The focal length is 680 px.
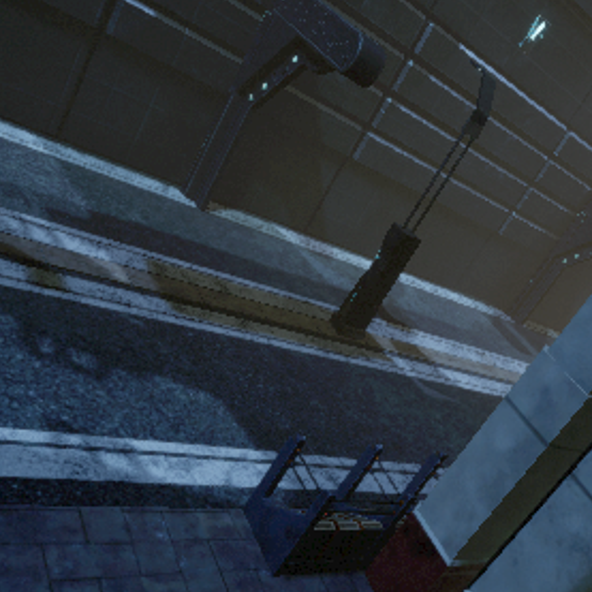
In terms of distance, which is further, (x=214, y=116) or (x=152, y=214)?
(x=214, y=116)

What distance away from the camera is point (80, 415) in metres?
8.37

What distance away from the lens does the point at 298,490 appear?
29.4ft

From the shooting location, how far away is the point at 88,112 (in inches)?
600

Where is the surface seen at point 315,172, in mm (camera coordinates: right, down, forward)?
(637, -2946, 17737)

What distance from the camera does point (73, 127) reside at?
15303 millimetres

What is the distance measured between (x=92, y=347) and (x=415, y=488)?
468cm

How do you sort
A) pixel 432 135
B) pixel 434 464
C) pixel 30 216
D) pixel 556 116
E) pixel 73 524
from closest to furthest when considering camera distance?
pixel 73 524
pixel 434 464
pixel 30 216
pixel 432 135
pixel 556 116

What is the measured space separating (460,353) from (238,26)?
8.73 meters

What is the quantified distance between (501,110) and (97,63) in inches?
386

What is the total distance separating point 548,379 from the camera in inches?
257

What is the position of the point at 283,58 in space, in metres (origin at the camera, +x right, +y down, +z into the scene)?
(-0.08, -4.50, 14.45)

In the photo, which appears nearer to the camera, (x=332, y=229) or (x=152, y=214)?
(x=152, y=214)

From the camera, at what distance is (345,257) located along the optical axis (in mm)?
18800

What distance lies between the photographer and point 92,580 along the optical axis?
6.43 metres

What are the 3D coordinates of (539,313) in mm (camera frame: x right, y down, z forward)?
(9082, 625, 24355)

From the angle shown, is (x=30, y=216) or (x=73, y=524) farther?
(x=30, y=216)

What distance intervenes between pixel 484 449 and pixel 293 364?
546 cm

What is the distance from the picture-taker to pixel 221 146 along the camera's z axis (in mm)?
15860

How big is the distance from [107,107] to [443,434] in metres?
9.30

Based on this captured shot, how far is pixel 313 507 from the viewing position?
23.4 ft

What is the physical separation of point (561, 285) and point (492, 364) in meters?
7.89

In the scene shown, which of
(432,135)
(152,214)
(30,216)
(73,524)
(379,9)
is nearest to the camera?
(73,524)
